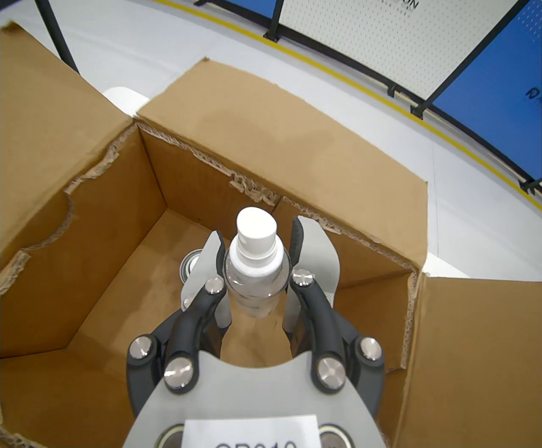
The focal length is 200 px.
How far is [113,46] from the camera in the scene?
1.281 metres

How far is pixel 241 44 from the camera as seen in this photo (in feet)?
5.184

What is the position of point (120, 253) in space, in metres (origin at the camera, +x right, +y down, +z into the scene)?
(-0.181, 0.036, 0.258)

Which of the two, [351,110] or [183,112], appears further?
[351,110]

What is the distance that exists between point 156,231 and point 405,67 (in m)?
2.260

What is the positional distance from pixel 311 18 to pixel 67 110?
216.9 centimetres

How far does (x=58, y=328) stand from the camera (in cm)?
20.6

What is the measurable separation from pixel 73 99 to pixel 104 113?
26mm

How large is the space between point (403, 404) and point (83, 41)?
2227 millimetres

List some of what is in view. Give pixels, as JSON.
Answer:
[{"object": "small metal-topped can", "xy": [188, 266]}, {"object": "clear spray bottle", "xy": [253, 280]}]

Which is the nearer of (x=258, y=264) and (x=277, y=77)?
(x=258, y=264)

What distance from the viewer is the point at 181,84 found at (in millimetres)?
217

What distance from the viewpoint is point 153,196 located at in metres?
0.269

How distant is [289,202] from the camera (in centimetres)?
19.8

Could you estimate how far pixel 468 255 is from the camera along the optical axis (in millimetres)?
1291

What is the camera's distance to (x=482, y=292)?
153 mm

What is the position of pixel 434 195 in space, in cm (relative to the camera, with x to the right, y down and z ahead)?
(123.5, -21.6, 141.5)

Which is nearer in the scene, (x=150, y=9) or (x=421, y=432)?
(x=421, y=432)
